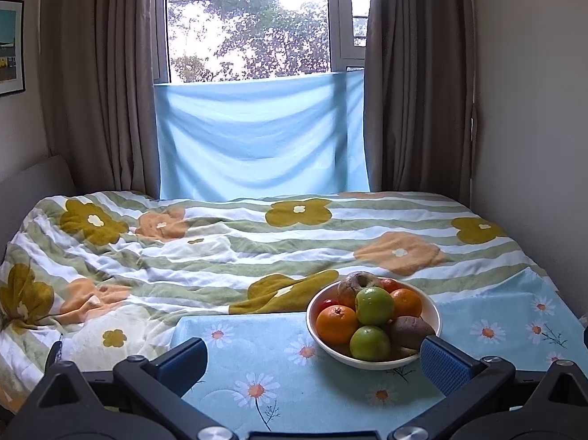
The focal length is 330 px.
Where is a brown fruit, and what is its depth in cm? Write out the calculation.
Position in the image: (412, 329)
Opposite edges: (393, 346), (422, 319)
Apparent size = √((422 - 393)² + (346 - 319)²) = 40 px
Physical size ≈ 5.3 cm
Distance = focal length × physical size / apparent size = 330 × 5.3 / 40 = 43.7 cm
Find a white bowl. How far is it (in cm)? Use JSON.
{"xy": [433, 310], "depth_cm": 48.3}
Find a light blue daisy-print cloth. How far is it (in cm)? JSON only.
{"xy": [274, 384], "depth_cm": 41.6}
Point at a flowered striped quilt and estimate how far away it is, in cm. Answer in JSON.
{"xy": [238, 250], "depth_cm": 111.0}
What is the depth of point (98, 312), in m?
0.81
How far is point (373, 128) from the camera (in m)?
1.51
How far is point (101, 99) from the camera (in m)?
1.24
